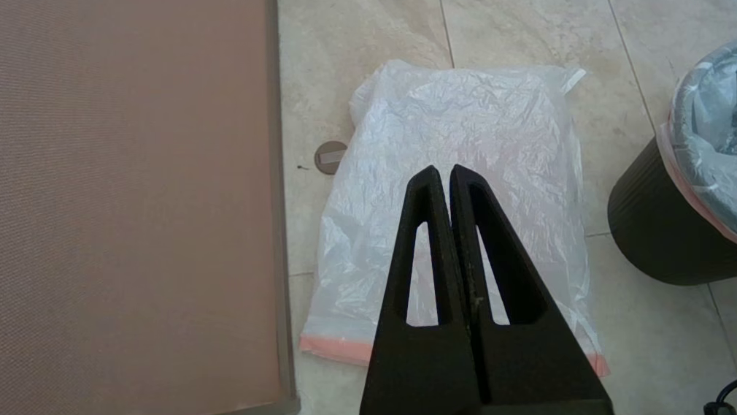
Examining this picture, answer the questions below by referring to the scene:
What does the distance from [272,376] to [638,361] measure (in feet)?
1.60

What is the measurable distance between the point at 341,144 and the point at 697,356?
60.0 cm

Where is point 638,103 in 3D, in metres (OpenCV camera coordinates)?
(0.449, -0.174, 0.754)

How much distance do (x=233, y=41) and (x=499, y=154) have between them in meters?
0.38

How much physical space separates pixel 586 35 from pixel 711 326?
1.692 feet

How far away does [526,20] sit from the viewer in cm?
83.1

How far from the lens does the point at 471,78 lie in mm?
675

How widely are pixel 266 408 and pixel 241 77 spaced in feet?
1.31

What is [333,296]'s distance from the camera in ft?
1.95

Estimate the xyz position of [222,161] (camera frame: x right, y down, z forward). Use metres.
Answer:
(-0.153, -0.049, 0.516)

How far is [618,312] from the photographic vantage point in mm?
650

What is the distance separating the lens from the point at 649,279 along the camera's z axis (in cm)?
66.0

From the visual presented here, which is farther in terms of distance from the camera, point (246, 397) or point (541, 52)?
point (541, 52)

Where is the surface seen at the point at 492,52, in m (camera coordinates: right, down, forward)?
(0.218, -0.270, 0.813)

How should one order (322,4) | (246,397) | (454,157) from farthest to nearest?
(322,4), (454,157), (246,397)

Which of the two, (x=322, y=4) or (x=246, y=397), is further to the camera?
(x=322, y=4)

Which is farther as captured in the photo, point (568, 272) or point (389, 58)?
point (389, 58)

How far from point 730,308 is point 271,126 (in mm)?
715

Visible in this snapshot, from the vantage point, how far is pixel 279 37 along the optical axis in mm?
849

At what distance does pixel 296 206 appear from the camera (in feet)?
2.35

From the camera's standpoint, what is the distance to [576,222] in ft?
1.98

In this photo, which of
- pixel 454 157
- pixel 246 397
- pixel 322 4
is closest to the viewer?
pixel 246 397

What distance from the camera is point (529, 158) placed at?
63.1 cm
